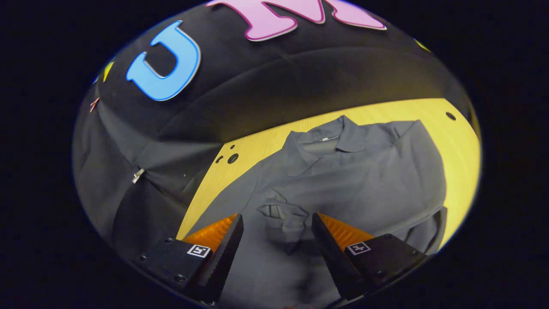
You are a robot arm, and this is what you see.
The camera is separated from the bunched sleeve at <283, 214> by 0.230 m.
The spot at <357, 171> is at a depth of 0.235 m.
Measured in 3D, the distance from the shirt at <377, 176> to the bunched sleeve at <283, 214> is 0.195 m.
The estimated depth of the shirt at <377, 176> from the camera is 0.204 m.
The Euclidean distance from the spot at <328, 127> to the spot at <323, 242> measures 0.345 m.
